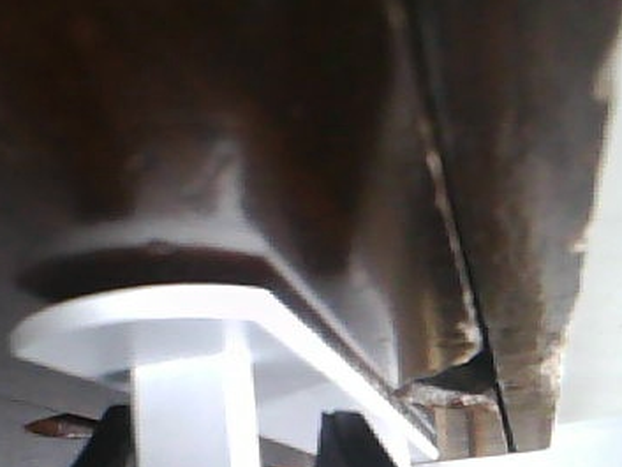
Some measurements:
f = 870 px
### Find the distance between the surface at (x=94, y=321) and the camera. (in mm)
~85 mm

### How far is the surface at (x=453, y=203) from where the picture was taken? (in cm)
~8.5 cm

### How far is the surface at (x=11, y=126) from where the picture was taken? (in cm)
~6.1 cm

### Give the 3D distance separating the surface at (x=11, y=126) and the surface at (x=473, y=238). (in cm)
~5.4 cm

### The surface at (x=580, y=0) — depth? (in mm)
~60 mm

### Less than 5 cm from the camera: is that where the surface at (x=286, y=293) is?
Nope

